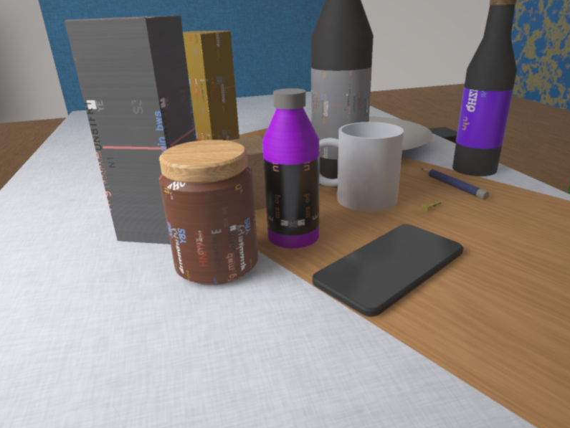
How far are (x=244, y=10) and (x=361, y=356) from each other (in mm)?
1024

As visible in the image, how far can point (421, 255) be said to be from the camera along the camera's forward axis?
0.39 meters

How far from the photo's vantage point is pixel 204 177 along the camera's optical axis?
0.33 meters

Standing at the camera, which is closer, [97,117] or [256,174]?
[97,117]

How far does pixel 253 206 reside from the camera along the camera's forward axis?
37.3 centimetres

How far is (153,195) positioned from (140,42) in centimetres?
14.2

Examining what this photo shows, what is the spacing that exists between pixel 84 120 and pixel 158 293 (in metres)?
0.77

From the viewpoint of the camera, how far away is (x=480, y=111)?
55.1cm

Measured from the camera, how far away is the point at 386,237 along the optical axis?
42.4 cm

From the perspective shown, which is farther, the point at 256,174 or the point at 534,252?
the point at 256,174

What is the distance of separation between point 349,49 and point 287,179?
0.20 metres

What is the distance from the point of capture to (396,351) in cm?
29.6

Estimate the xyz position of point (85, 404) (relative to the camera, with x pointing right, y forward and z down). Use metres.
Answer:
(-0.125, 0.265, 0.120)

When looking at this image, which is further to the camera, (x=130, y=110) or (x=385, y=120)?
(x=385, y=120)

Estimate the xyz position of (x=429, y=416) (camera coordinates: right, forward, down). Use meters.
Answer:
(0.085, 0.249, 0.119)

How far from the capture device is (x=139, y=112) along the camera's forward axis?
1.260ft

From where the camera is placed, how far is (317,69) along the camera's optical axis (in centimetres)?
51.7

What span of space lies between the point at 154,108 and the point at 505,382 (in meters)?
0.35

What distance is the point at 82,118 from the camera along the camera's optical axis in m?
1.00

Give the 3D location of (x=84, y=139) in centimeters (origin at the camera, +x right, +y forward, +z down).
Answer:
(-39.6, 83.4, -14.7)

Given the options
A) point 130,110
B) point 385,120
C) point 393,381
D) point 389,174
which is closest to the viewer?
point 393,381

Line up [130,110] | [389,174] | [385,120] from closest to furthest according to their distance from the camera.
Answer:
[130,110]
[389,174]
[385,120]

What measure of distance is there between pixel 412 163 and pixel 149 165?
40.4 cm
